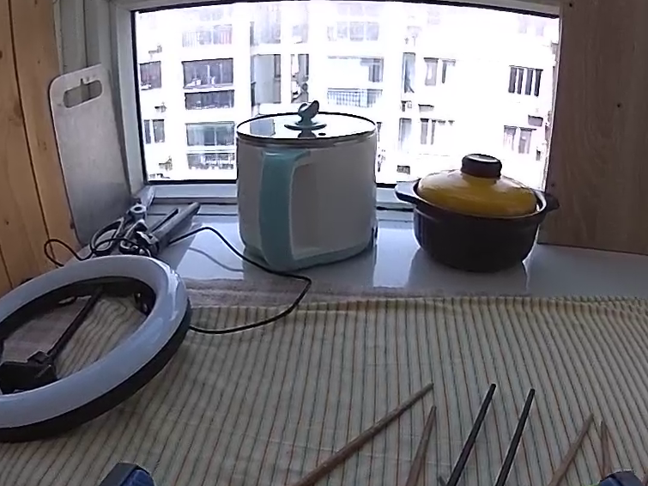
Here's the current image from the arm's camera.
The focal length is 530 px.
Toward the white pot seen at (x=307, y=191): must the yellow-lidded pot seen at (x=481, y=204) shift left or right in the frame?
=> left
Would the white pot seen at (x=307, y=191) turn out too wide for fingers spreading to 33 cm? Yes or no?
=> No
